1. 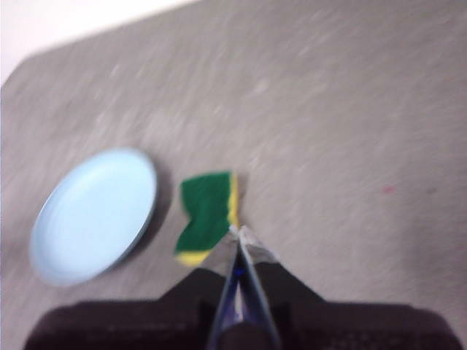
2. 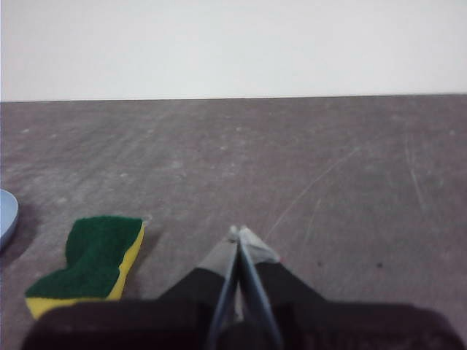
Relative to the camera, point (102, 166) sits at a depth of 50 cm.
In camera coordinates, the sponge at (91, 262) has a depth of 28 cm.
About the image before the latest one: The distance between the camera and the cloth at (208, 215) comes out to 36 cm.
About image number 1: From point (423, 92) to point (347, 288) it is 24 cm.
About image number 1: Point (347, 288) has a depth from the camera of 30 cm.
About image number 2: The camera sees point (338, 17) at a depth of 67 cm.
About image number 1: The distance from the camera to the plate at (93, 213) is 47 cm.
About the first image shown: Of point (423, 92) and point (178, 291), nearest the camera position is point (178, 291).
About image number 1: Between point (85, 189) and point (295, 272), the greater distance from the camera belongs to point (85, 189).
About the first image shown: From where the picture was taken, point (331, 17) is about 51 cm away.
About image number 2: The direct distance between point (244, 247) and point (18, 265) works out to 31 cm.
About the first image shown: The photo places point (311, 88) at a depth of 45 cm.
